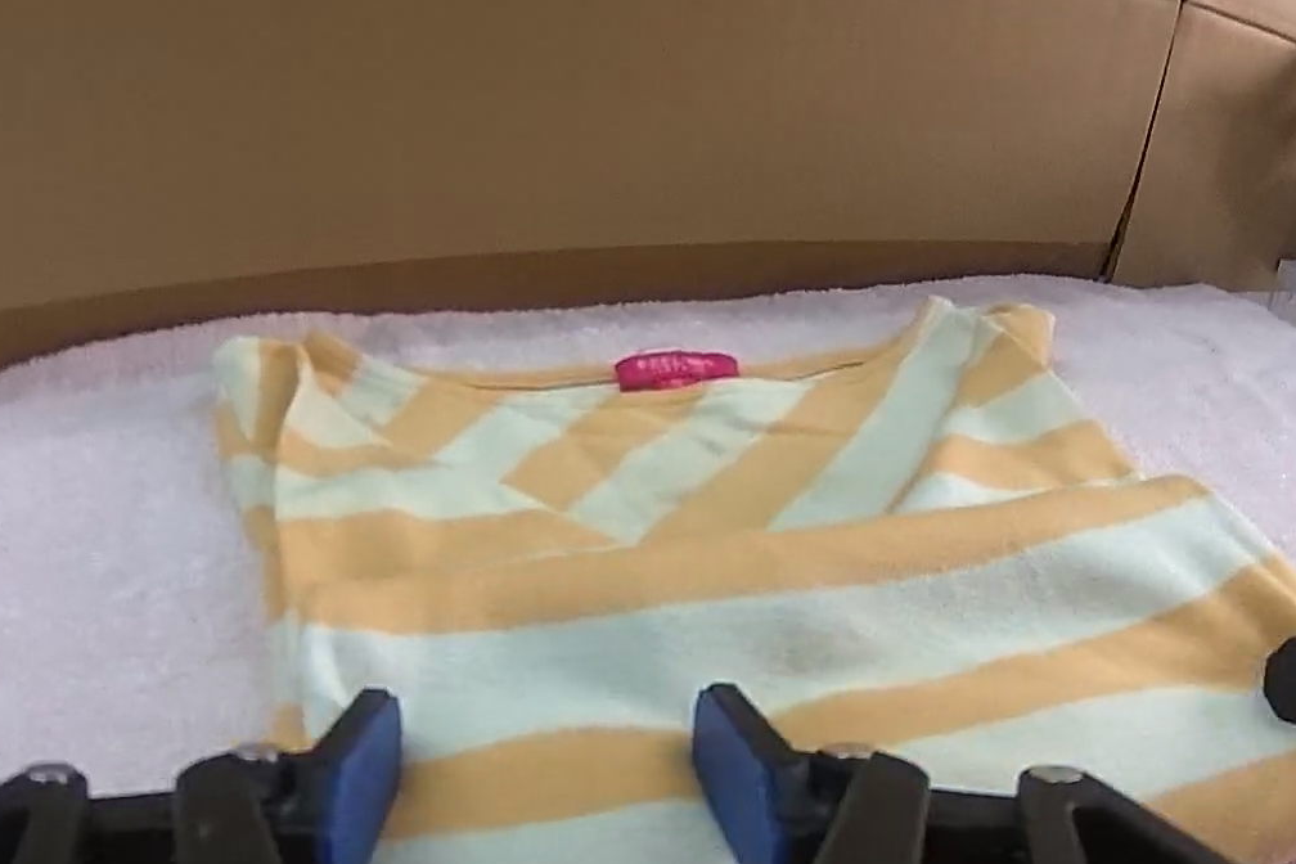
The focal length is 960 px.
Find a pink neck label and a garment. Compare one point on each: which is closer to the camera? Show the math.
Pink neck label: at (642, 373), depth ~ 30.8 cm
Garment: at (899, 540), depth ~ 17.4 cm
Depths: 17.4 < 30.8
Answer: garment
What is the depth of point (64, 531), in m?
0.252
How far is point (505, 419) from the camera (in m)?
0.295
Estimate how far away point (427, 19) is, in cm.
30.2
